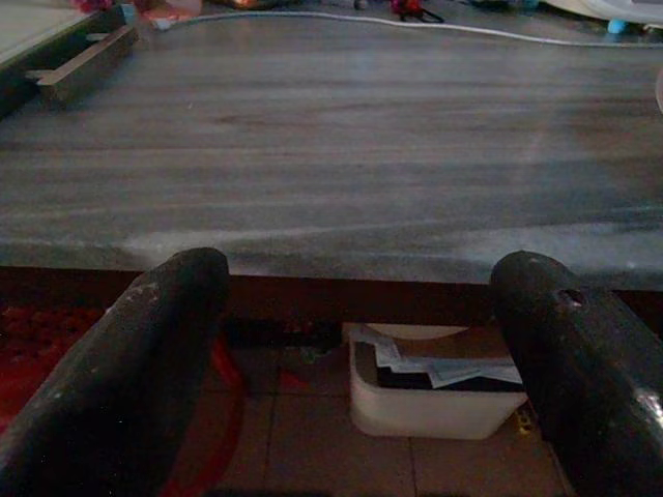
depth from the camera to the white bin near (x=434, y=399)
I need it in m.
Close to 0.669m.

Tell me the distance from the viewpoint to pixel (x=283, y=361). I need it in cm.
Close to 89.8cm.

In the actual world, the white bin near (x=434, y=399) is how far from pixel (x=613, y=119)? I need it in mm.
Looks like 525mm.

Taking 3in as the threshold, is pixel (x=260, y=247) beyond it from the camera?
Yes

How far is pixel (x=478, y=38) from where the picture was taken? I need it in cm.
Looks like 39.7cm.

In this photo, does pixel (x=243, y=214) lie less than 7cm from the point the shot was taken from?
No

